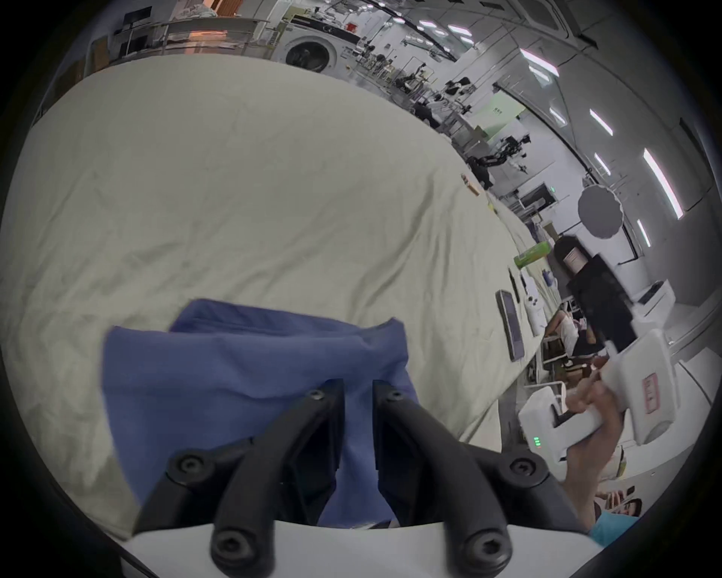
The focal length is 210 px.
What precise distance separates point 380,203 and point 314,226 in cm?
12.7

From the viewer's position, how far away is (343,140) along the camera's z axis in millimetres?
327

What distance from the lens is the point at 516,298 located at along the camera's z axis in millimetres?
484

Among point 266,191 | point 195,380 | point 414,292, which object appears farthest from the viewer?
point 414,292

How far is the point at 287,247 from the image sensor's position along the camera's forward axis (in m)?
0.193

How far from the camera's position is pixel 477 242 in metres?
0.450

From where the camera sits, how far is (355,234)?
0.807 feet

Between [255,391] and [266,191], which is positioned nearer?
[255,391]

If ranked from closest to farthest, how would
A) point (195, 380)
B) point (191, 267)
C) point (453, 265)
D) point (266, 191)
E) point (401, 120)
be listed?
point (195, 380) → point (191, 267) → point (266, 191) → point (453, 265) → point (401, 120)

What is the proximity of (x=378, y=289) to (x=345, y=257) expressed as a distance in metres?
0.050

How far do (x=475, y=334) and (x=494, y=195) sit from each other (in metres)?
5.095

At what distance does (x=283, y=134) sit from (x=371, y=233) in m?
0.210

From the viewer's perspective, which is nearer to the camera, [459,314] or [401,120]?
[459,314]

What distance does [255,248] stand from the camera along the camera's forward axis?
0.572 feet

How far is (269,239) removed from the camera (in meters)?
0.185

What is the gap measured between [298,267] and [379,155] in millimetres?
318

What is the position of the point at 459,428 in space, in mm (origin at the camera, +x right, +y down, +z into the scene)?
(125, 176, 216)

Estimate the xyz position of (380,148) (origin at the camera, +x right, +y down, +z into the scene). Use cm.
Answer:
(3.9, -29.7, 38.6)

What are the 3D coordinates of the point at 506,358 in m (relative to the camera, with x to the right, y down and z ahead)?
(0.278, 0.132, 0.336)

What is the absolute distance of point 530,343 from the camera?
1.438ft

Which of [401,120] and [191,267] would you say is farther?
[401,120]

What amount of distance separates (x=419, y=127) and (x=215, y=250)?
3.091 ft

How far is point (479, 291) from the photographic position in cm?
35.9
